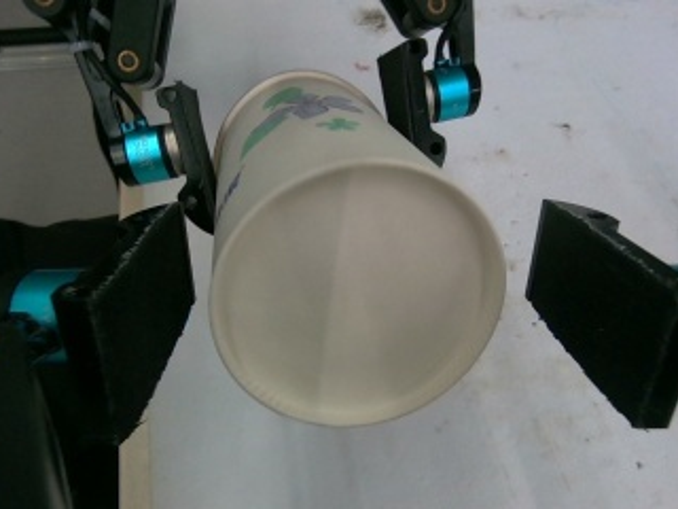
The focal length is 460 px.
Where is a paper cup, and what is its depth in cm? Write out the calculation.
Pixel: (357, 297)
Edge pixels: (227, 364), (427, 159)
Span in the image = sqrt((427 - 227)^2 + (364 - 159)^2) = 286 px
True span: about 5.1 cm
Depth = focal length * true span / span in the image = 460 * 5.1 / 286 = 8.2 cm
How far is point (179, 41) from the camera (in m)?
0.322
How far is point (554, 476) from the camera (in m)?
0.187
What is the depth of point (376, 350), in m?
0.091
